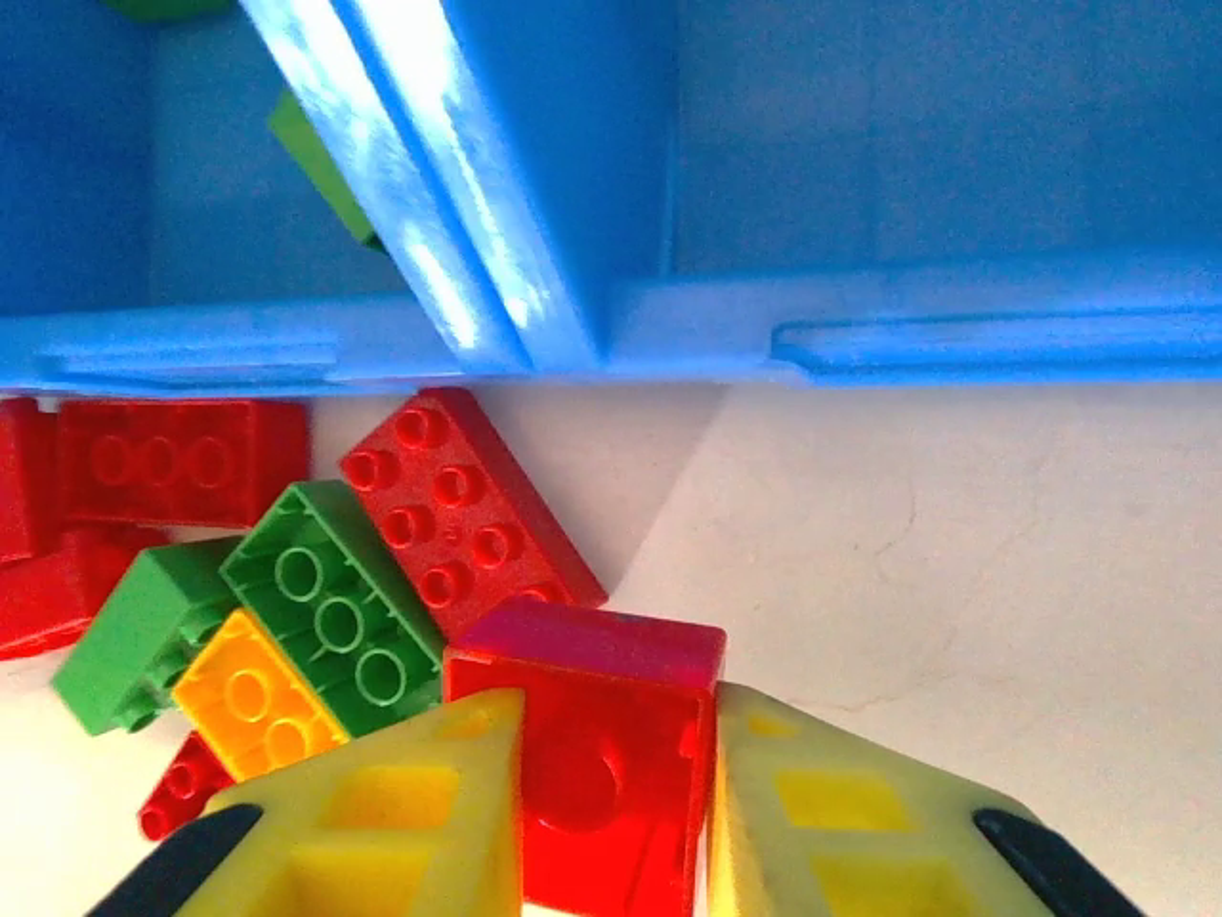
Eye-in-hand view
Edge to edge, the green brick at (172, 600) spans 2.5cm.
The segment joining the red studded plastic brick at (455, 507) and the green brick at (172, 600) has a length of 7.5cm.
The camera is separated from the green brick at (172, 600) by 17.8cm.
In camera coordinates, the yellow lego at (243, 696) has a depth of 18.4cm.
